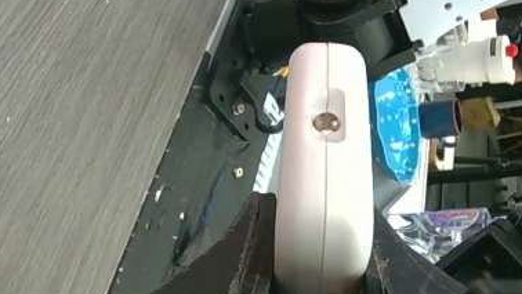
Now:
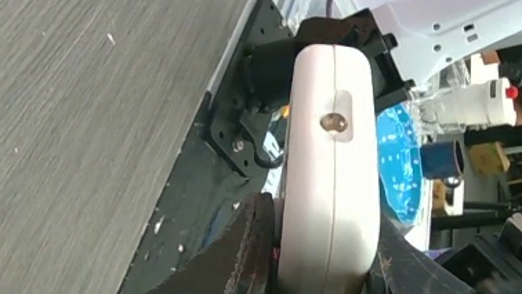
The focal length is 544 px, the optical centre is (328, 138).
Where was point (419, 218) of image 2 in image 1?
[416, 178]
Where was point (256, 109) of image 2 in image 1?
[256, 70]
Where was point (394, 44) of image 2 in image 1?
[403, 2]
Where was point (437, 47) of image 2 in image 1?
[447, 5]
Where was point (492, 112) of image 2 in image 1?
[491, 70]
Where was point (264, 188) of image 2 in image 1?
[265, 153]
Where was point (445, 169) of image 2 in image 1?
[443, 128]
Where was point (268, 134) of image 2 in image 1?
[268, 96]
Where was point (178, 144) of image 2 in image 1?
[177, 108]
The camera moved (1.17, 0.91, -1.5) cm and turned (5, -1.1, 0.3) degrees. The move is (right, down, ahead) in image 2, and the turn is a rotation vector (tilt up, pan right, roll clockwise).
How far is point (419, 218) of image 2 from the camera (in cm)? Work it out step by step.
In image 1: (416, 178)
Lens distortion: small
Corrected for the turn = (416, 178) rotated by (-5, 1.1, -0.3) degrees = (428, 226)
Parallax in x = 428 − 419 = 9 px, too small to triangulate
Estimated depth ≈ 87.8 cm
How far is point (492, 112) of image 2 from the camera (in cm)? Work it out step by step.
In image 1: (491, 70)
Lens distortion: small
Corrected for the turn = (491, 70) rotated by (-5, 1.1, -0.3) degrees = (501, 117)
Parallax in x = 501 − 492 = 9 px, too small to triangulate
Estimated depth ≈ 99.3 cm
